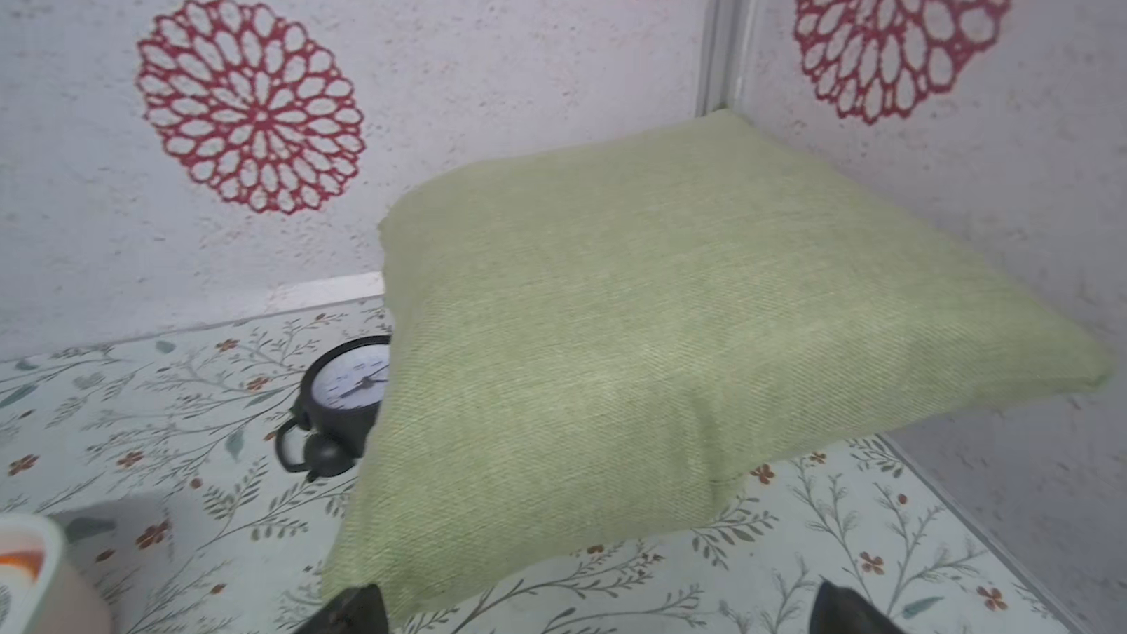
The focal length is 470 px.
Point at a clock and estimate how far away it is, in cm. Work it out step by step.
Pixel: (343, 386)
Opposite edges: (306, 472), (365, 337)
Apparent size = sqrt((365 - 306)**2 + (472 - 337)**2) = 147 px
Actual size ~ 10.4 cm
Distance = focal length * actual size / apparent size = 470 * 10.4 / 147 = 33.3 cm
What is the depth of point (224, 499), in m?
0.315
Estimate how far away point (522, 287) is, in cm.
25.6
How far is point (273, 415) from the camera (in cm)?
37.4
